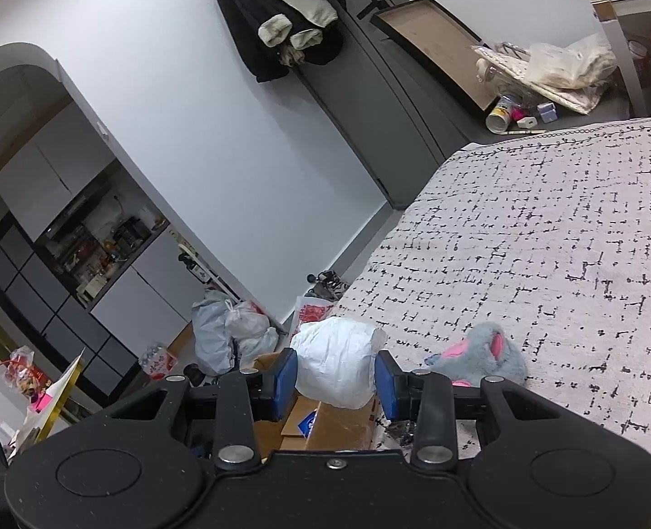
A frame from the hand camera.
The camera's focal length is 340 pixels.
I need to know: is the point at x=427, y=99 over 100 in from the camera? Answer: Nope
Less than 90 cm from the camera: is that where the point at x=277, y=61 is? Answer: Nope
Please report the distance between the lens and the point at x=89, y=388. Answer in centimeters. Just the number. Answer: 235.8
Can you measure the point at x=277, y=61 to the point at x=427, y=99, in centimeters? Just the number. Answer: 68.5
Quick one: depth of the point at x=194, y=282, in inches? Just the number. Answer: 97.4
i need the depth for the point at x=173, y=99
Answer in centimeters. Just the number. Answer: 123.9
